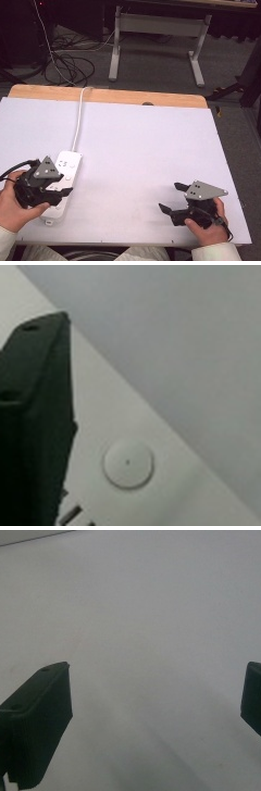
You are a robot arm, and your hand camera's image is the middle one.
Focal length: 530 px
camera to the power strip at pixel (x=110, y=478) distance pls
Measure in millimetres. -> 150 mm
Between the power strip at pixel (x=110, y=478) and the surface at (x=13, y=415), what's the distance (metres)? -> 0.076 m
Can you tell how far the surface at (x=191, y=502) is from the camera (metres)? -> 0.148 m
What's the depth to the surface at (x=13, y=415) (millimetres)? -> 77 mm
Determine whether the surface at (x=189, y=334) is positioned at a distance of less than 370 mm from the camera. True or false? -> True
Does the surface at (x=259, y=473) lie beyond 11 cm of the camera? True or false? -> True
